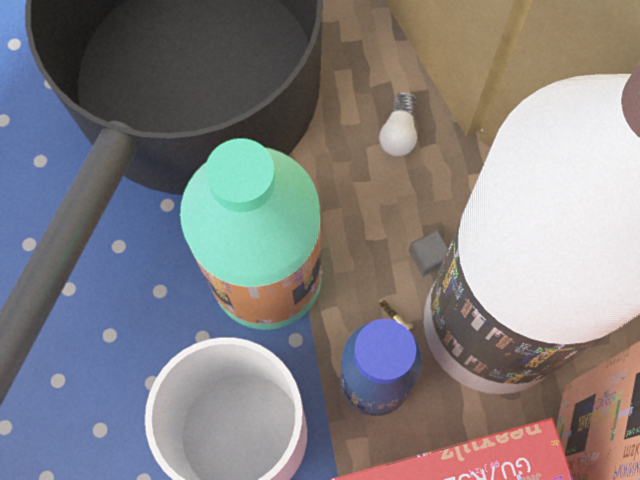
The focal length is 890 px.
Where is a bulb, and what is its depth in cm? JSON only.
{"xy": [400, 126], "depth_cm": 55.8}
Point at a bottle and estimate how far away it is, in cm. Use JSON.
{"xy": [255, 233], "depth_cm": 41.2}
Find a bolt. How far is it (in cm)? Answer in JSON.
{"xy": [395, 315], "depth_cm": 53.8}
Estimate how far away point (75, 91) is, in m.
0.583
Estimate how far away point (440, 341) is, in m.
0.501
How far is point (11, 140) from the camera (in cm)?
58.6
